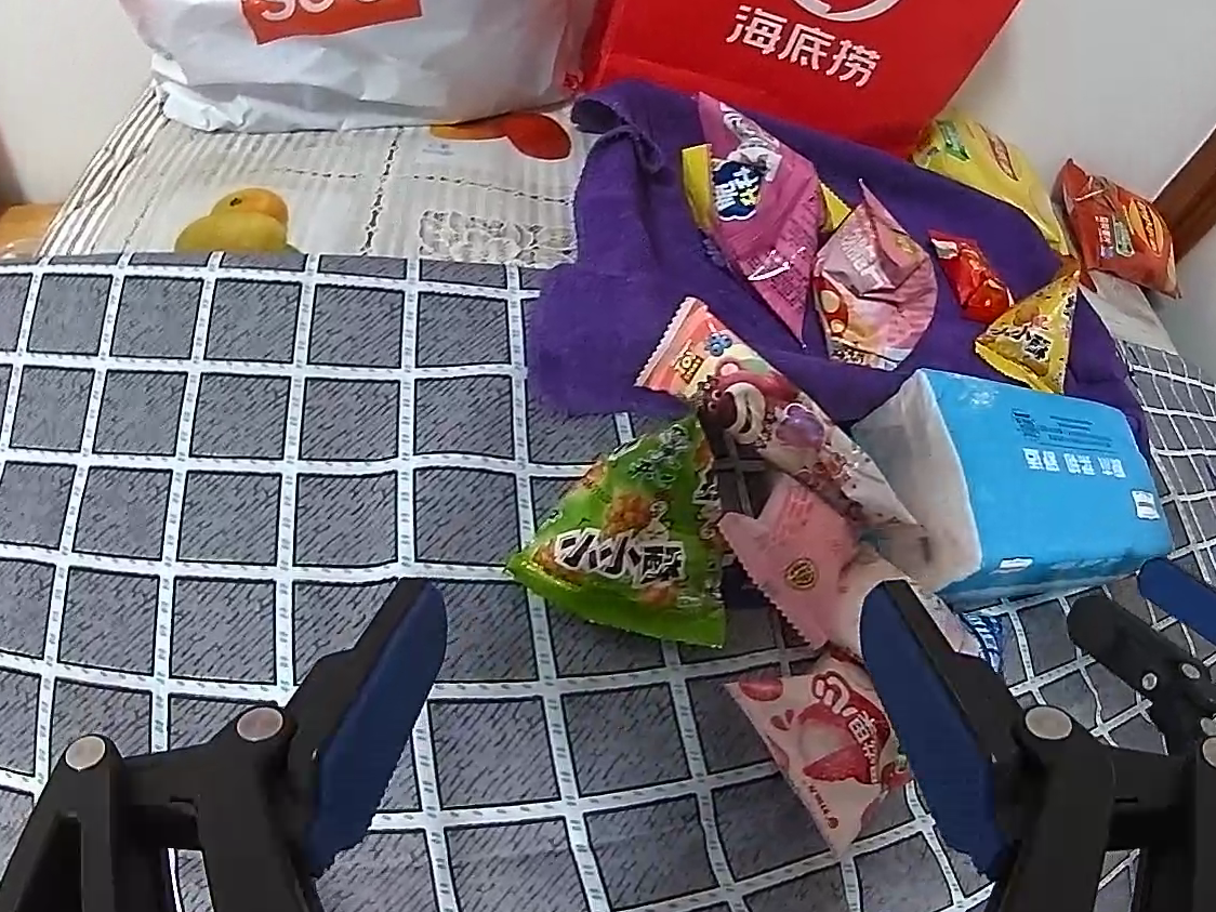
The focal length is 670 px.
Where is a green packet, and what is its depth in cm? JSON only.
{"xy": [632, 549], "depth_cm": 20.2}
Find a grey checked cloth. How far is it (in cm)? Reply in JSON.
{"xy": [193, 465], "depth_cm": 19.1}
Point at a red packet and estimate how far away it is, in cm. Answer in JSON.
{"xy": [764, 226], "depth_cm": 29.1}
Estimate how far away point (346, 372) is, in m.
0.23
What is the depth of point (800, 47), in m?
0.35
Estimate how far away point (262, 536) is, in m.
0.19
